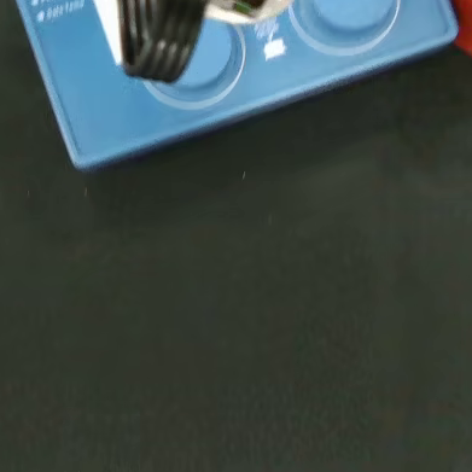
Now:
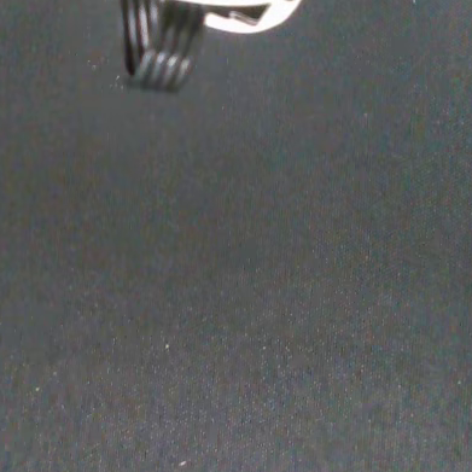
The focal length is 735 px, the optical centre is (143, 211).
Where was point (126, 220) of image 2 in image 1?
[144, 424]
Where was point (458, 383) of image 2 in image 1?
out of view
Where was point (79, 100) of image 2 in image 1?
[107, 333]
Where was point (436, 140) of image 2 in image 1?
[369, 355]
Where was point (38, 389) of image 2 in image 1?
out of view
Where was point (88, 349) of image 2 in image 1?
out of view
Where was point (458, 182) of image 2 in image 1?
[389, 387]
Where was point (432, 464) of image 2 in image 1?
out of view
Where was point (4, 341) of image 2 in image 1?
out of view
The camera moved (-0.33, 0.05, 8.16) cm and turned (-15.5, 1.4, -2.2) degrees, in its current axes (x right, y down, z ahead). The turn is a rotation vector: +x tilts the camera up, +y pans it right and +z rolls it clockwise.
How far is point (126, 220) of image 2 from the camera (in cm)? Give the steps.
In image 1: (144, 424)
Lens distortion: small
With the camera's turn undone = (144, 424) rotated by (15.5, -1.4, 2.2) degrees = (122, 219)
Parallax in x = 122 - 126 = -4 px, too small to triangulate
Depth ≈ 21.2 cm
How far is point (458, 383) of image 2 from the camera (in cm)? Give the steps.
In image 1: out of view, so can't triangulate
Depth ≈ 19.8 cm
